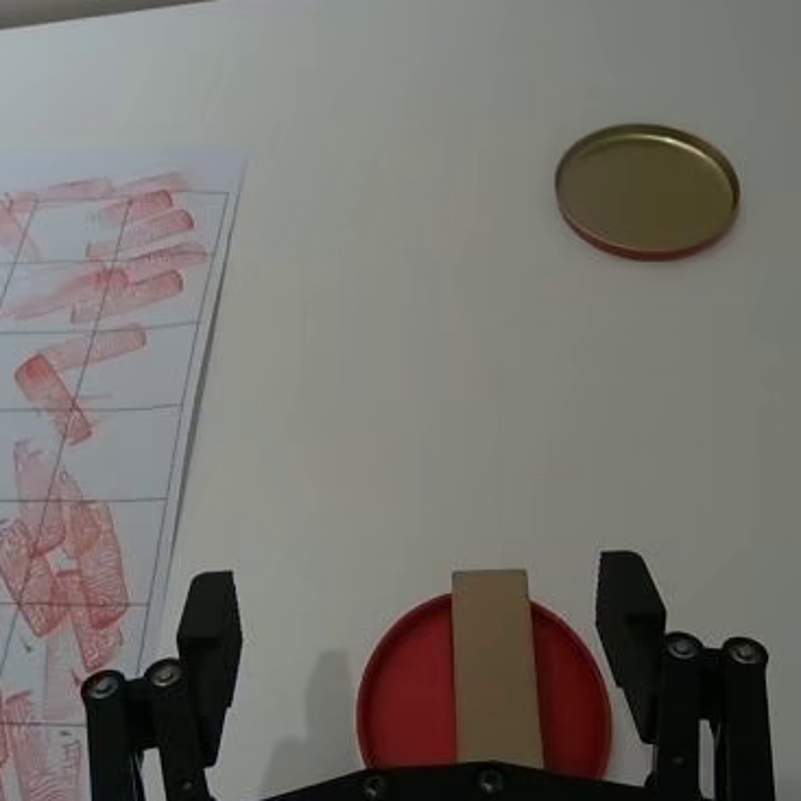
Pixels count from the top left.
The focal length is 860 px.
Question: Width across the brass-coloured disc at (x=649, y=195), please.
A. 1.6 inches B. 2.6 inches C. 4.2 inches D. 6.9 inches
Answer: B. 2.6 inches

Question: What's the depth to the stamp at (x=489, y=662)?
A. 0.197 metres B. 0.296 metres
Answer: A. 0.197 metres

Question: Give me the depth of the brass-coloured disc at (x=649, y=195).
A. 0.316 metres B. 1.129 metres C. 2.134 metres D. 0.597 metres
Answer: A. 0.316 metres

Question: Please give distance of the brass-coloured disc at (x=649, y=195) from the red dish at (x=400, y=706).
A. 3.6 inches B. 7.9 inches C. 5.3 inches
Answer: B. 7.9 inches

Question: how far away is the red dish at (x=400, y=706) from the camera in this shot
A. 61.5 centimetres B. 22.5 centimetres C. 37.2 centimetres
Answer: B. 22.5 centimetres

